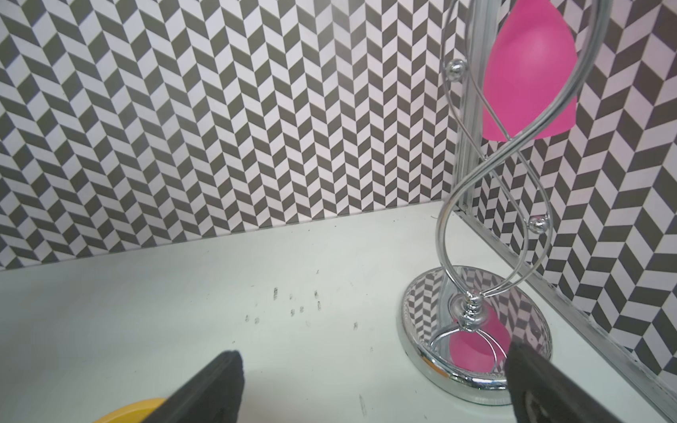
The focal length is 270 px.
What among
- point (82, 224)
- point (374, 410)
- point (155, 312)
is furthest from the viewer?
point (82, 224)

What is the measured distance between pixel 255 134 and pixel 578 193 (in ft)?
1.474

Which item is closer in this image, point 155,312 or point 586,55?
point 586,55

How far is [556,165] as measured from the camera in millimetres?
329

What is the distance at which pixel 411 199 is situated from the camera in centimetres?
53.5

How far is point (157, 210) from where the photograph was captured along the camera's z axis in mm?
467

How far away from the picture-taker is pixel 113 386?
0.255 metres

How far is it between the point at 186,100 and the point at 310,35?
0.201 meters

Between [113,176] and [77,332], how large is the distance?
21.8cm

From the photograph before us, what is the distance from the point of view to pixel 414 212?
51.5 centimetres

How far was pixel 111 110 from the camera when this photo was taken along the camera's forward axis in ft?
1.269

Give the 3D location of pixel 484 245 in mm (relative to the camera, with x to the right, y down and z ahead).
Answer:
(235, 51, 417)

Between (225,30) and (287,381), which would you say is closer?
(287,381)

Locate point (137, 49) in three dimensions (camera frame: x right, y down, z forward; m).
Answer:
(-0.261, -0.197, 0.359)

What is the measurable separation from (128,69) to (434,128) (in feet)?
1.522

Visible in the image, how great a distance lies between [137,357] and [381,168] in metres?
0.415

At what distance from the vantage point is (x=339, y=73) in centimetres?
41.0

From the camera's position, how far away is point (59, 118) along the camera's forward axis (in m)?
0.382

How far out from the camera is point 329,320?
30.6 cm

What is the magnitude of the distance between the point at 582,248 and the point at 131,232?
2.195 feet

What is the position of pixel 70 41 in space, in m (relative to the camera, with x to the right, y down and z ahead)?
(-0.331, -0.196, 0.346)

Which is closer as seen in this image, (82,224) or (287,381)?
(287,381)

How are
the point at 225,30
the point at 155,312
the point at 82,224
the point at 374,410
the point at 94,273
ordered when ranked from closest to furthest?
the point at 374,410 < the point at 155,312 < the point at 225,30 < the point at 94,273 < the point at 82,224
